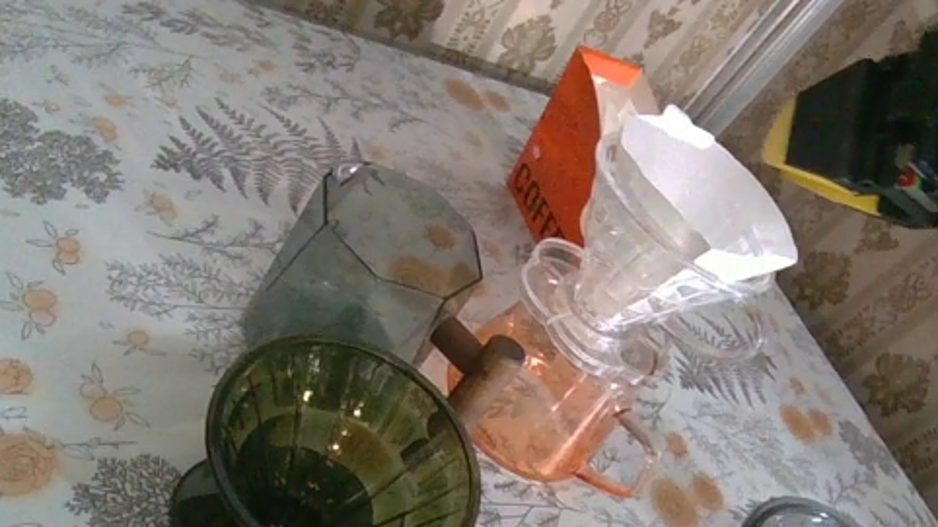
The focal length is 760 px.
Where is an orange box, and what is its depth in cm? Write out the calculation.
Position in the image: (602, 88)
Edges: (535, 237), (625, 63)
Size in the image = √((625 - 535)² + (237 - 63)²) = 196 px
True size ≈ 14.0 cm
Depth = focal length · true size / size in the image = 760 · 14.0 / 196 = 54.3 cm
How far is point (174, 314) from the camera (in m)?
0.368
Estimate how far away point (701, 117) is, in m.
0.933
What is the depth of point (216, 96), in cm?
48.3
